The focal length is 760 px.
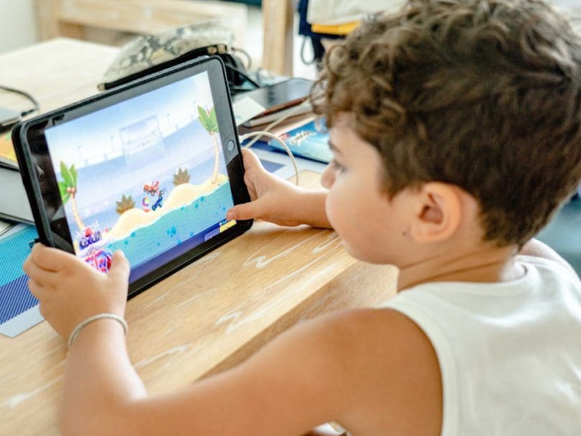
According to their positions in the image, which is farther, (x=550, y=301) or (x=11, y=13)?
(x=11, y=13)

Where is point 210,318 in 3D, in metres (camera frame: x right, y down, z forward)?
(-0.09, 0.11, 0.80)

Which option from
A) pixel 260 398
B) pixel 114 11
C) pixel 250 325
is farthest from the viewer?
pixel 114 11

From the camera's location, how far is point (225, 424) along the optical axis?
0.62 metres

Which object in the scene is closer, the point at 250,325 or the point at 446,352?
the point at 446,352

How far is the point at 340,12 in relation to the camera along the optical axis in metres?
2.24

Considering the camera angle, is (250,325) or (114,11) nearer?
(250,325)

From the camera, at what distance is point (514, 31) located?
65 cm

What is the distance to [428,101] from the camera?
0.65 m

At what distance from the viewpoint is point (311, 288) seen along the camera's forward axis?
86 cm

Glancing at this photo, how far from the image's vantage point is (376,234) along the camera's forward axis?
0.74 meters

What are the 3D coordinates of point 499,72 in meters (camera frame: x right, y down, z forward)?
(0.17, -0.12, 0.64)

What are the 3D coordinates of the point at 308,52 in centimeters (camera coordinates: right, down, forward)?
(9, -83, 379)

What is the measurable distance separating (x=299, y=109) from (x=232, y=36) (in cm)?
31

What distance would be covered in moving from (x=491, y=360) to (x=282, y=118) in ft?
2.42

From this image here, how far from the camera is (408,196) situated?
2.27 feet

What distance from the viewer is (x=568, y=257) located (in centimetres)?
157

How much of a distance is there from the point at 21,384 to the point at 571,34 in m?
0.60

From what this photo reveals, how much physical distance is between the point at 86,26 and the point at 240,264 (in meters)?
2.84

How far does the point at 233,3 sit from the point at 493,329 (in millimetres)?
2880

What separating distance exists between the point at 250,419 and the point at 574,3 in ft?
14.8

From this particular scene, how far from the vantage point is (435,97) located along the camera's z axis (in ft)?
2.11

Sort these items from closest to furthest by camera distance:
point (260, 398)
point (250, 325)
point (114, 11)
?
point (260, 398), point (250, 325), point (114, 11)
